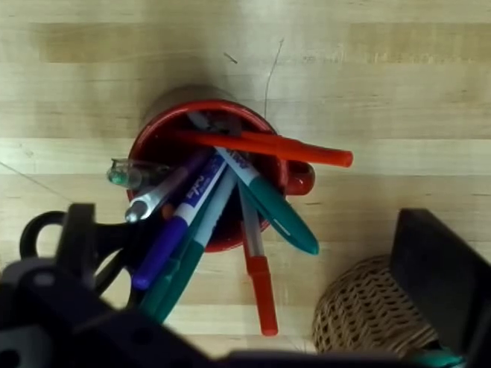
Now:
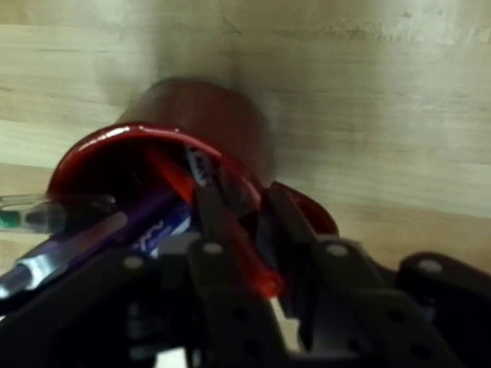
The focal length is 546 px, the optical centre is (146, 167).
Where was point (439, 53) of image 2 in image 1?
[359, 69]
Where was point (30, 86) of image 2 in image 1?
[77, 109]
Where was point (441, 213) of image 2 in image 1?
[369, 174]
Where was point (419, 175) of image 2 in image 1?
[354, 150]
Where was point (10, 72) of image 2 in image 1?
[61, 99]
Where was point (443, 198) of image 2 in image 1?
[369, 164]
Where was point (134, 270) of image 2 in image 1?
on the gripper
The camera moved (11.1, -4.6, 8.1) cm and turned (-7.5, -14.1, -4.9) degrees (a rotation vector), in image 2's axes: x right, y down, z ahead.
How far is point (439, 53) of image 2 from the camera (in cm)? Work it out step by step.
Match in image 1: (359, 69)
Lens distortion: small
Without the rotation = (359, 69) rotated by (7.5, 14.1, 4.9) degrees = (558, 1)
Parallax in x = 558 - 439 = 119 px
Pixels from centre = 558 - 146 = 412 px
Depth = (focal length * move right - pixels from centre * move ahead) / parallax = (546 * 11.1 - 412 * 8.1) / 119 = (6060.6 - 3337.2) / 119 = 2723.4 / 119 = 22.9 cm
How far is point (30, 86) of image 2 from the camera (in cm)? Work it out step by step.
Match in image 1: (77, 109)
Lens distortion: small
Without the rotation = (77, 109) rotated by (7.5, 14.1, 4.9) degrees = (221, 35)
Parallax in x = 221 - 30 = 191 px
Pixels from centre = 221 - 146 = 75 px
Depth = (focal length * move right - pixels from centre * move ahead) / parallax = (546 * 11.1 - 75 * 8.1) / 191 = (6060.6 - 607.5) / 191 = 5453.1 / 191 = 28.6 cm
